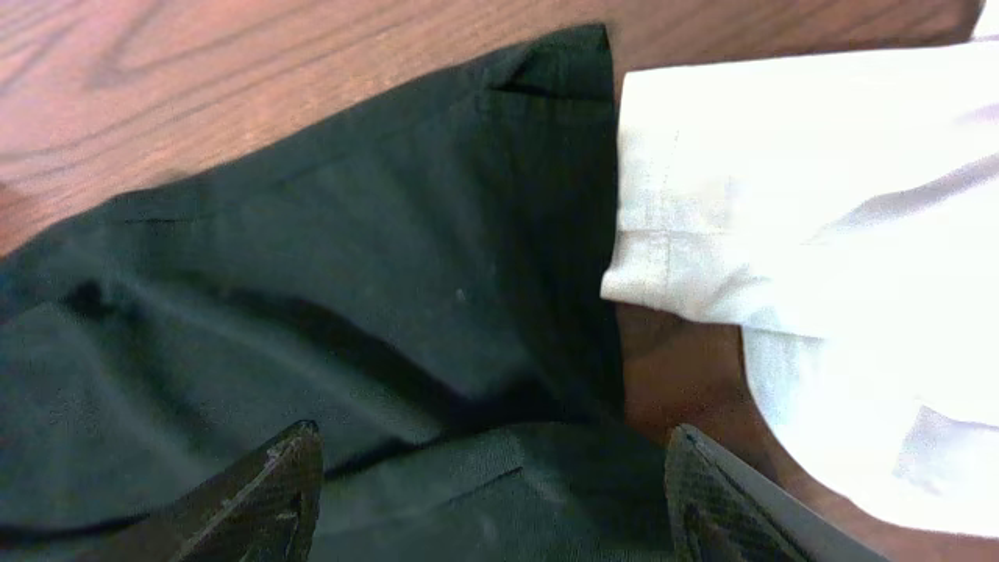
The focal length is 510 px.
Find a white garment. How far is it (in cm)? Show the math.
Pixel: (809, 209)
Endpoints: (800, 58), (800, 462)
Size in the image = 462 − 58 = 404 px
Real size ≈ 11.7 cm
Distance from the camera = focal length × real size / size in the image = 510 × 11.7 / 404 = 14.8 cm
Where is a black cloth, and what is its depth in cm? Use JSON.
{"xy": [345, 283], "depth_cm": 19.6}
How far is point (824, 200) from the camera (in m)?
0.142
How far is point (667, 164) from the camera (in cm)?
16.0
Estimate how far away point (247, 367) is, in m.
0.204
